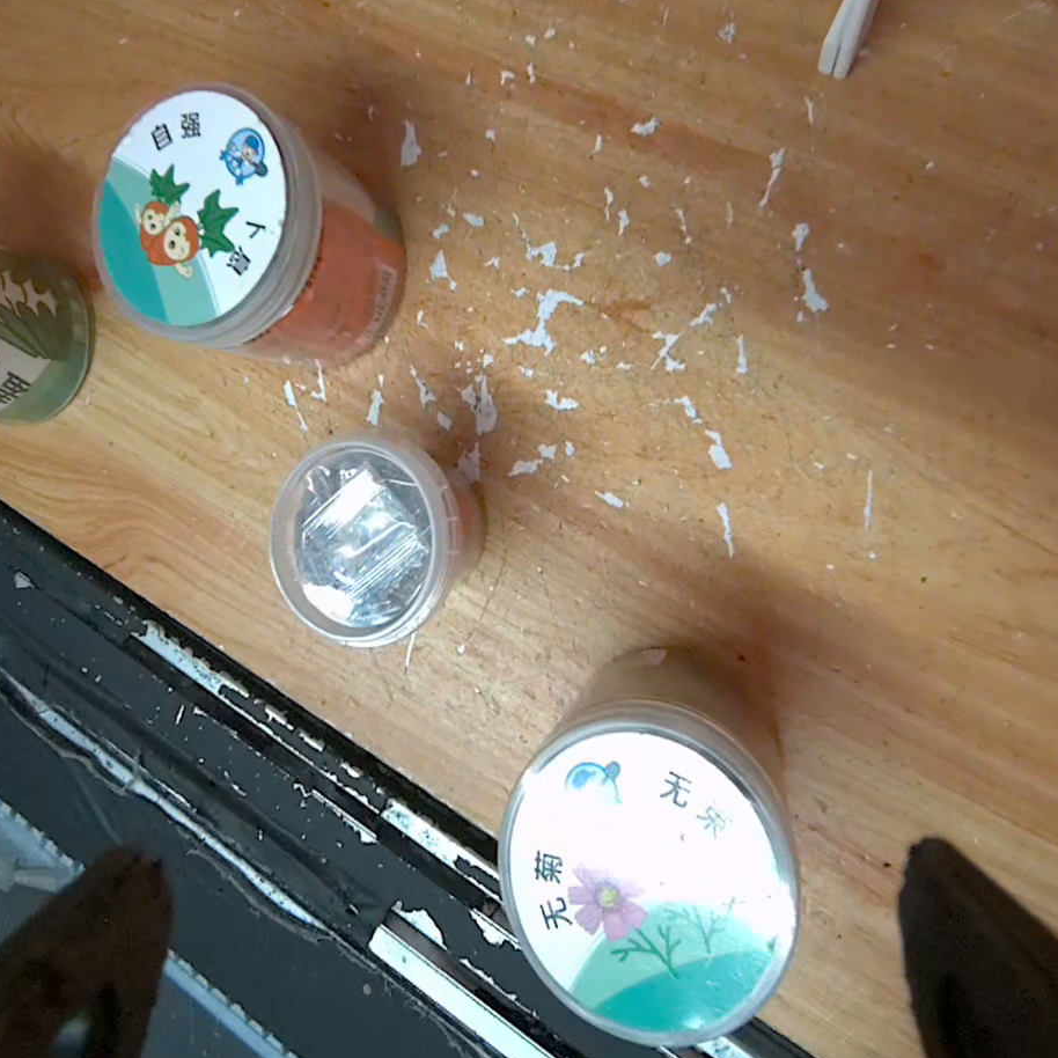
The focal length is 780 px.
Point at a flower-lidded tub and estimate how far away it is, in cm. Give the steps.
Location: (645, 824)
Edges: (501, 874), (788, 827)
Size in pixels = sqrt((788 - 501)^2 + (874 - 827)^2) = 291 px
Physical size: about 8.2 cm
Distance = focal length * physical size / size in pixels = 780 * 8.2 / 291 = 22.0 cm
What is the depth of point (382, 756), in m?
0.331
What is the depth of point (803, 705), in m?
0.287
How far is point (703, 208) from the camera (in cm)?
30.3
